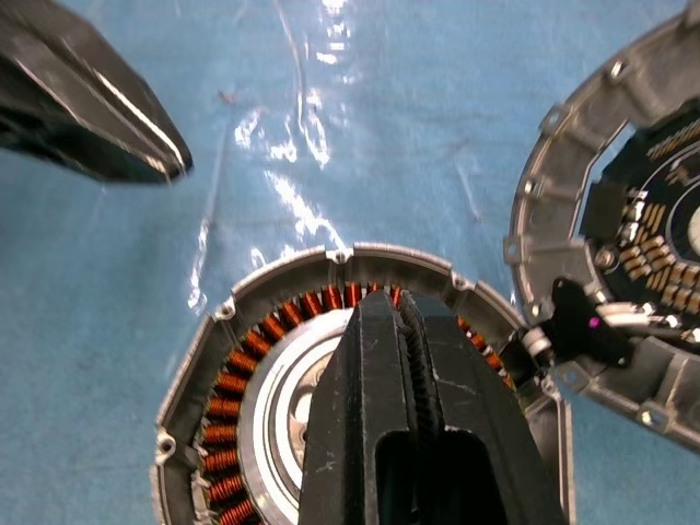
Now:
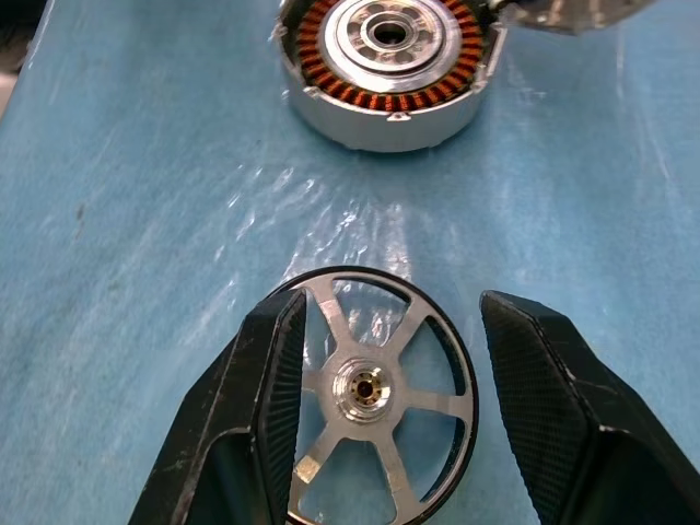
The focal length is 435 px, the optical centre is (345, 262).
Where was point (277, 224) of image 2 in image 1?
out of view
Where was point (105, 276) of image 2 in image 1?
out of view
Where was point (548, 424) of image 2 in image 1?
on the gripper
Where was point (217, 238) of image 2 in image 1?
out of view
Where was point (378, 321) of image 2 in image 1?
out of view
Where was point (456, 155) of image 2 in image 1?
out of view
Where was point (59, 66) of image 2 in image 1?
out of view
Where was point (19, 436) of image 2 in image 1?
out of view
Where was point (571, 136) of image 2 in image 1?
[682, 502]
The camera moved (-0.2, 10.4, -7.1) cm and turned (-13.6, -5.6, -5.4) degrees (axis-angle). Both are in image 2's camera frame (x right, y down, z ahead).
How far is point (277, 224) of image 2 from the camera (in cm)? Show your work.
Match in image 1: out of view, so can't triangulate
Depth by eye ≈ 18.1 cm
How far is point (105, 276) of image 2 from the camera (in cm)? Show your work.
Match in image 1: out of view, so can't triangulate
Depth by eye ≈ 17.3 cm
